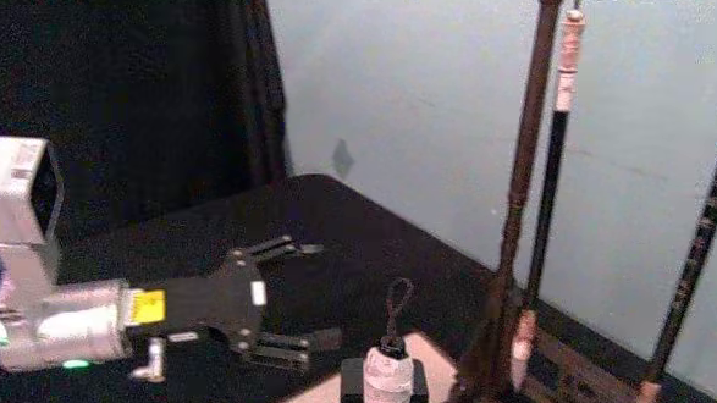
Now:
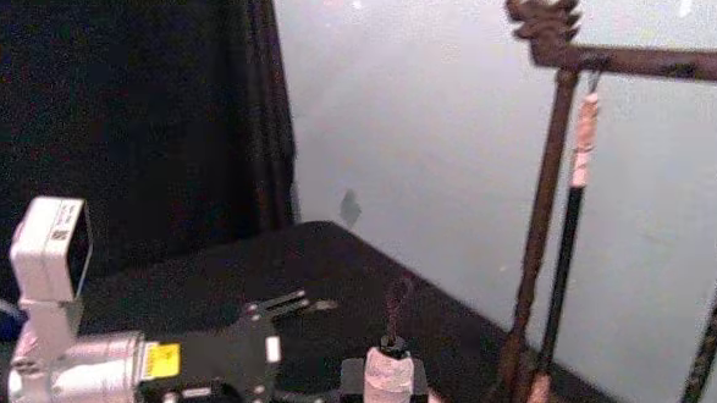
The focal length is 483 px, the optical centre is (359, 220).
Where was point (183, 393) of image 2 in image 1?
[170, 338]
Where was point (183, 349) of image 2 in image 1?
[168, 295]
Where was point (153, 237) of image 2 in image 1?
[145, 195]
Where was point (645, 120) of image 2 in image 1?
[639, 48]
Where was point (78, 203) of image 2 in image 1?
[41, 142]
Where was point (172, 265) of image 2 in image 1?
[165, 221]
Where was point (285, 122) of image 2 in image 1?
[273, 73]
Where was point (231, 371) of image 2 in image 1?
[216, 315]
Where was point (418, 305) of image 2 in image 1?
[411, 253]
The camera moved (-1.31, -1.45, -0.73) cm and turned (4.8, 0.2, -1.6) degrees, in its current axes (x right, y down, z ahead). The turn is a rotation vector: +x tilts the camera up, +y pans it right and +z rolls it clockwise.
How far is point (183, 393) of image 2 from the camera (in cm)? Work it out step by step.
In image 1: (170, 338)
Lens distortion: small
With the camera's turn undone = (170, 338) rotated by (-4.8, -0.2, 1.6) degrees = (160, 377)
Disparity in x = 160 - 183 = -23 px
Pixels from centre = 160 - 359 = -199 px
Depth = (focal length * move right - pixels from centre * move ahead) / disparity = (483 * (-1.31) - (-199) * (-0.73)) / (-23) = (-632.73 - 145.27) / (-23) = -778 / (-23) = 33.8 cm
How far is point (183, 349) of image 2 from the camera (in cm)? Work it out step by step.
In image 1: (168, 295)
Lens distortion: small
With the camera's turn undone = (168, 295) rotated by (-4.8, -0.2, 1.6) degrees = (160, 332)
Disparity in x = 160 - 183 = -23 px
Pixels from centre = 160 - 359 = -199 px
Depth = (focal length * move right - pixels from centre * move ahead) / disparity = (483 * (-1.31) - (-199) * (-0.73)) / (-23) = (-632.73 - 145.27) / (-23) = -778 / (-23) = 33.8 cm
